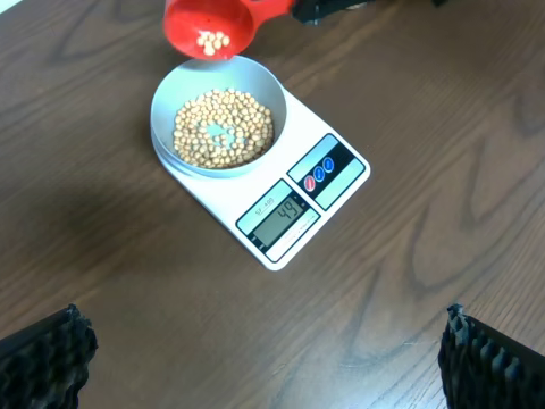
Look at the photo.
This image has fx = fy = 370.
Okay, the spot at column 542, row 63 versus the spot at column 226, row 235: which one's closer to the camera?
the spot at column 226, row 235

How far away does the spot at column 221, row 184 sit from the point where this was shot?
36.3 centimetres

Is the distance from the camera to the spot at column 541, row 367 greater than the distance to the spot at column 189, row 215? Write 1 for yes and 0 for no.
0

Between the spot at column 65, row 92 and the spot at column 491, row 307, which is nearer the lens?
the spot at column 491, row 307

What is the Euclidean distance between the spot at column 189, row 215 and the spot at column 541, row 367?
33.7 centimetres

